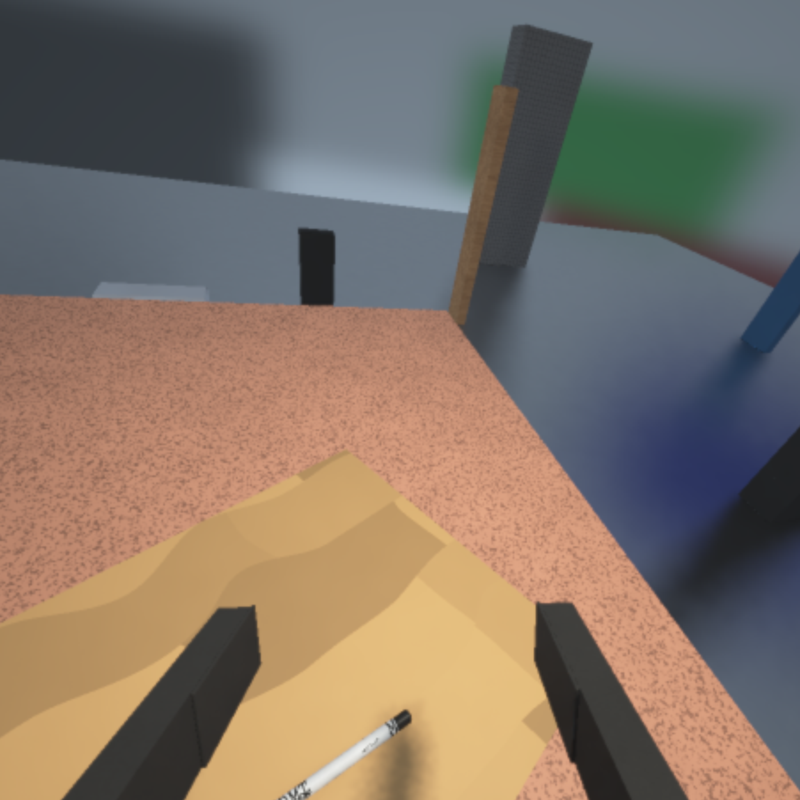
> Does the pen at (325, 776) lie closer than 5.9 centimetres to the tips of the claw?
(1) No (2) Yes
(1)
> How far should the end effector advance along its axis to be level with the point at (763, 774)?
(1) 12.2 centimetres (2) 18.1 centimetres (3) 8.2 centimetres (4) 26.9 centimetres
(3)
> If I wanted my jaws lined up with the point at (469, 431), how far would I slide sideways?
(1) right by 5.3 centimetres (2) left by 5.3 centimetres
(1)
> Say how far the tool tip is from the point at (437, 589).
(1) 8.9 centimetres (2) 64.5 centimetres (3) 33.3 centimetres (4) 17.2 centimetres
(4)
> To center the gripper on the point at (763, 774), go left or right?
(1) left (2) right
(2)
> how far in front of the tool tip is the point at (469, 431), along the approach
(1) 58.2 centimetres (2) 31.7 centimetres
(2)
